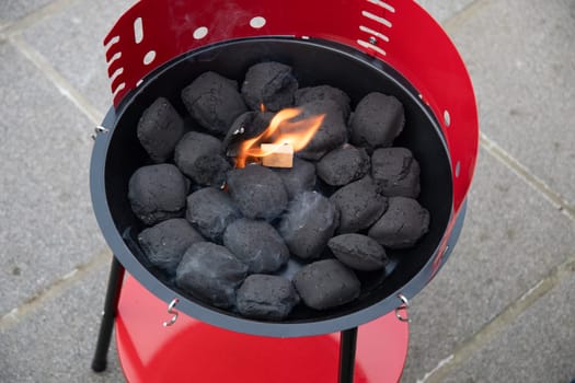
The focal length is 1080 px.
Quick check: how far is the pile of black charcoal at column 273, row 202 from the charred briquette at column 210, row 274?

10.2 cm.

What's the distance to the pile of black charcoal at column 273, row 202 from the camera position?

106.7 cm.

How far away from the viewer does the charred briquette at column 210, row 274 sit?

101.5 cm.

